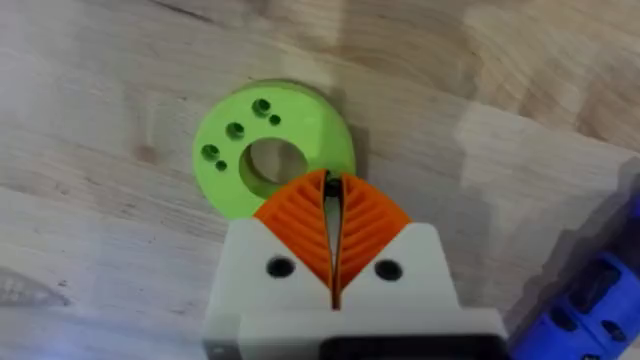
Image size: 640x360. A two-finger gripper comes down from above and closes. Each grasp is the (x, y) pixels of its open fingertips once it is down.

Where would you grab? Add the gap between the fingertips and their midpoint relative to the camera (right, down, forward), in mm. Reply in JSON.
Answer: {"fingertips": [[222, 72], [273, 150]], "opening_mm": 50, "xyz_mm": [-42, -34, 202]}

